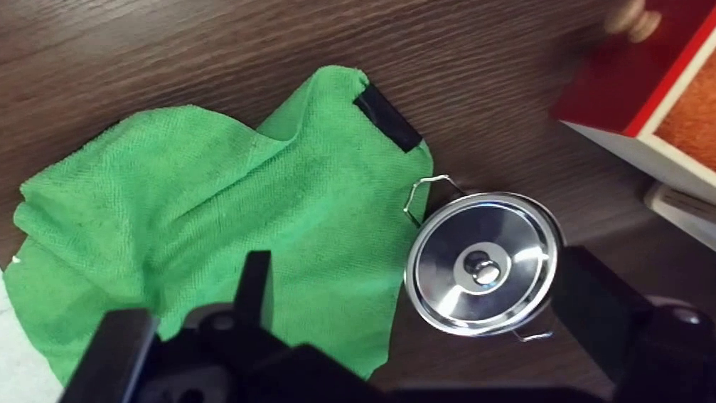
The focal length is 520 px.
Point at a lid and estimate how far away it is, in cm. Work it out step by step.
Position in the image: (441, 267)
Edges: (463, 336), (500, 192)
Size in pixels = sqrt((500 - 463)**2 + (336 - 192)**2) = 149 px
Physical size ~ 10.1 cm
Depth = focal length * physical size / size in pixels = 520 * 10.1 / 149 = 35.2 cm
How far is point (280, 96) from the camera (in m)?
0.32
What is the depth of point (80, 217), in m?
0.32
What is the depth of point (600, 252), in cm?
37.3
